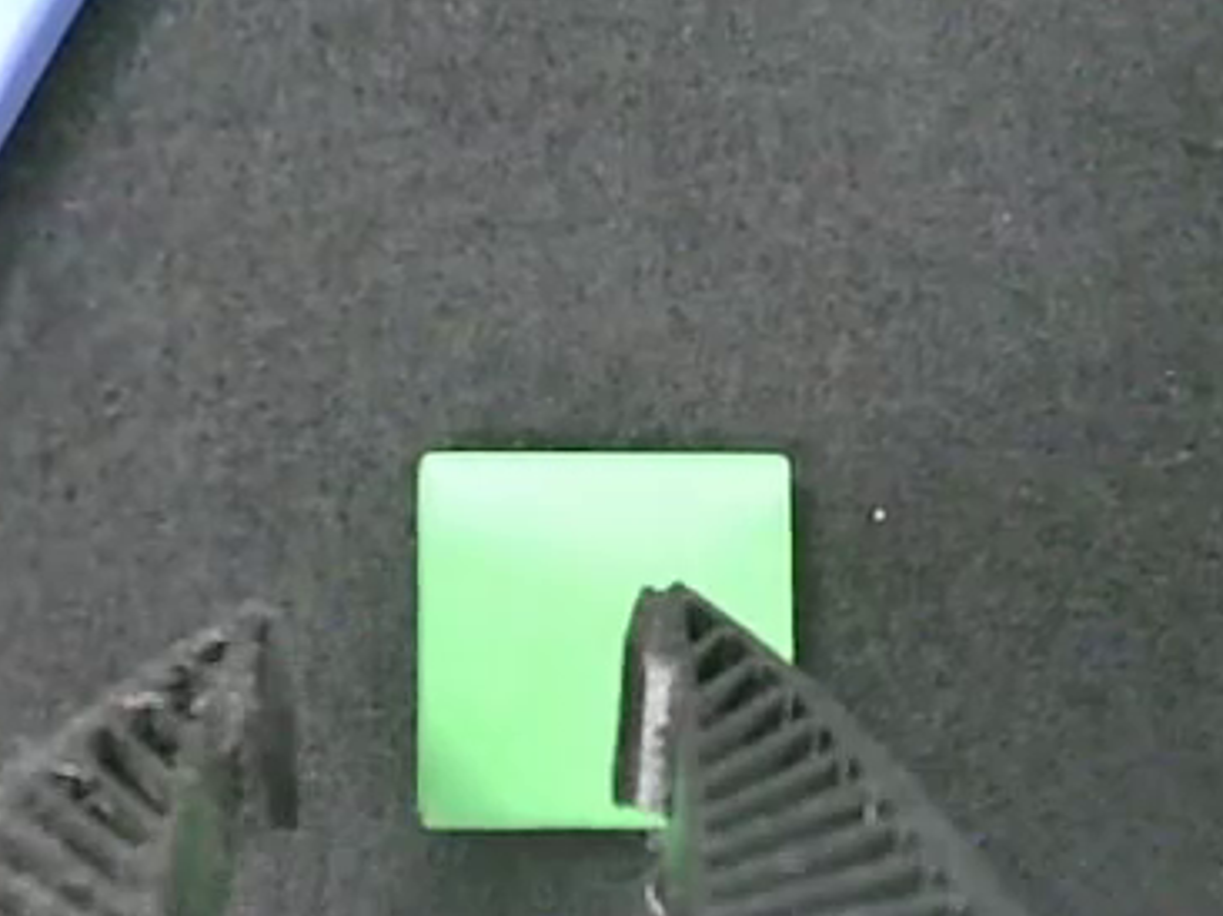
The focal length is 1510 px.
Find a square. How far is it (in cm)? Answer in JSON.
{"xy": [599, 626], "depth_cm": 14.4}
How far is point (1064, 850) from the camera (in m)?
0.150
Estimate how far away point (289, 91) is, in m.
0.155
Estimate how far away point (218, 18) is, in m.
0.156
